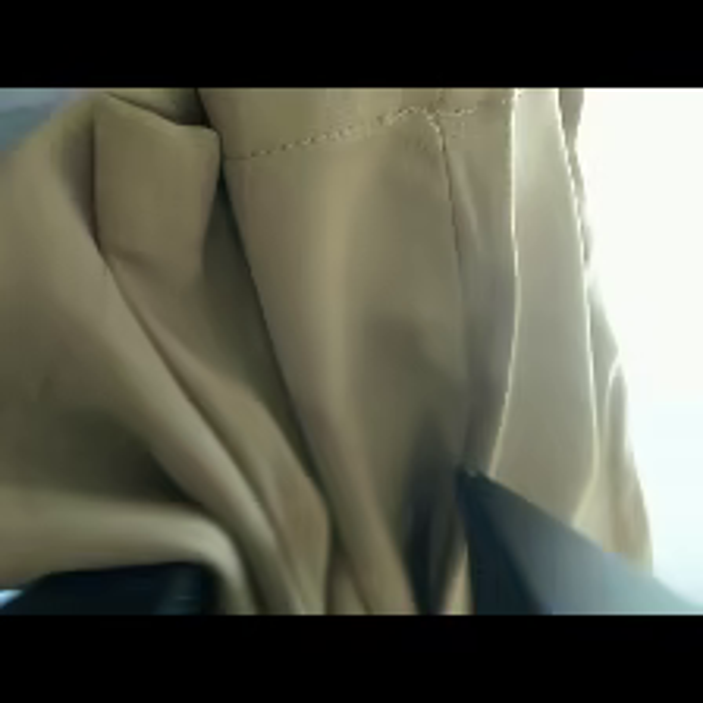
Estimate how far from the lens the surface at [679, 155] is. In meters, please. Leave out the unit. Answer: 0.283
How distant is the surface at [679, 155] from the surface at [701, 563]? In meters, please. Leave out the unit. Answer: 0.185
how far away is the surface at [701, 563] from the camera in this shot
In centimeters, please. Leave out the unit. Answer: 34.4
